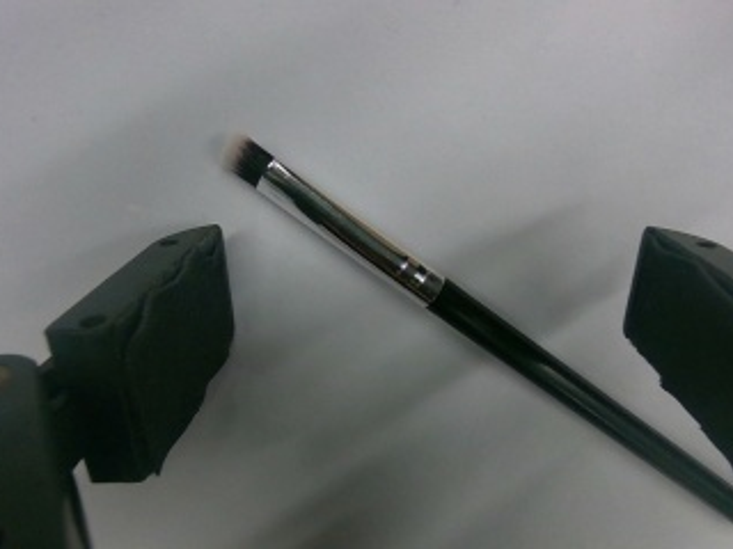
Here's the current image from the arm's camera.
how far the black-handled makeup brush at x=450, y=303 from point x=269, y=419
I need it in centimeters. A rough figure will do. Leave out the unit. 5
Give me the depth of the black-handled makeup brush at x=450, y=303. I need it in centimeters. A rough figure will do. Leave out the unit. 11
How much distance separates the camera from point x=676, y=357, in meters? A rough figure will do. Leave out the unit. 0.08
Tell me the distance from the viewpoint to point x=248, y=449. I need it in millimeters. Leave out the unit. 108
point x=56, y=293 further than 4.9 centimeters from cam yes
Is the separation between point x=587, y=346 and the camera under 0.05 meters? no
